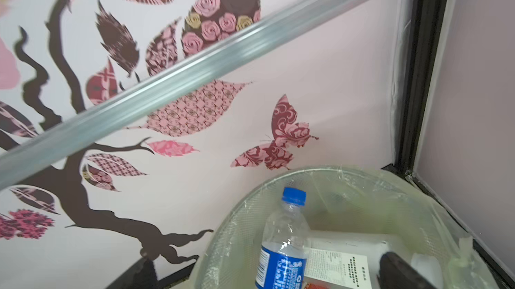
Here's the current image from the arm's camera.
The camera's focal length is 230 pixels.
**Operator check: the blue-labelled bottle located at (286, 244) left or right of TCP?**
right

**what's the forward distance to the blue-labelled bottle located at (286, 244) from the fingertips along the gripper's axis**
approx. 13.5 cm

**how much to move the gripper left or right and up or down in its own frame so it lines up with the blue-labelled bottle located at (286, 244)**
right 2.7 cm; down 15.3 cm

